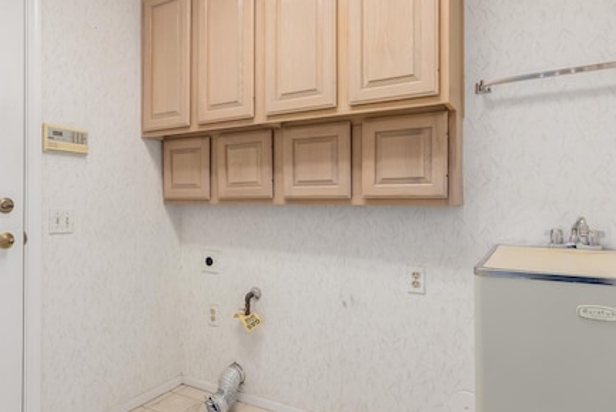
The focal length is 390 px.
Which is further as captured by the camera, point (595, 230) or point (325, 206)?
point (325, 206)

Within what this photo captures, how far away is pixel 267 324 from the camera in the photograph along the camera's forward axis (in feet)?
7.38

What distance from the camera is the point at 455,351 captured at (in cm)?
185

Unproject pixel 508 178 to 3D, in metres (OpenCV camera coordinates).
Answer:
(0.81, -0.12, 1.75)

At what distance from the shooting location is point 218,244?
2389 mm

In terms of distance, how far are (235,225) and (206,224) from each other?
0.76ft

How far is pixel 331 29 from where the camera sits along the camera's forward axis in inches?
66.3

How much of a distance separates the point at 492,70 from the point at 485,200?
55 centimetres

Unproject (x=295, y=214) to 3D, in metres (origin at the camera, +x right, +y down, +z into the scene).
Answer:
(-0.08, 0.04, 2.18)

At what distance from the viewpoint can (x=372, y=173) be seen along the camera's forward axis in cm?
177

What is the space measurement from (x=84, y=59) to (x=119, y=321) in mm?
1412

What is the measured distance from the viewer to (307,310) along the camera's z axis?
2.15 metres

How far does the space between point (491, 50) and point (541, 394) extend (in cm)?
133

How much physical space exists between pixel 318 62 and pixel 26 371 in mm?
1886

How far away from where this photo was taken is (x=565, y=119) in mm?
1667

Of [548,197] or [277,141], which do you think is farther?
[277,141]

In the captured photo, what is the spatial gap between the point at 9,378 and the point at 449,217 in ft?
6.73

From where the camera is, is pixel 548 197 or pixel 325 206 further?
pixel 325 206

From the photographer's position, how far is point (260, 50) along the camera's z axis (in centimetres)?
184

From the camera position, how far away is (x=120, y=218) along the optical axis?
209cm

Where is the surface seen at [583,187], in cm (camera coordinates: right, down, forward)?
(103, -7, 165)
